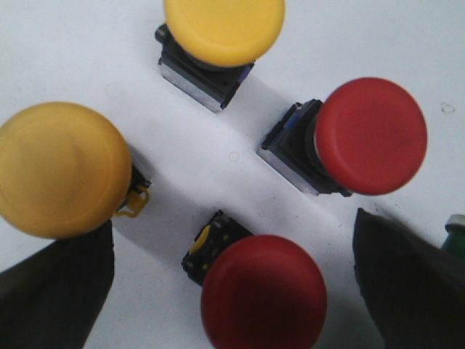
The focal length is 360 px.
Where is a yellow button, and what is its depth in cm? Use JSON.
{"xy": [225, 33], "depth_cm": 10.8}
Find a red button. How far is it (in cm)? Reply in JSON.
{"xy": [372, 134], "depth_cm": 11.6}
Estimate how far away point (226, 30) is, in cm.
10.8
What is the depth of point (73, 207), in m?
0.099
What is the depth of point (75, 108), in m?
0.102
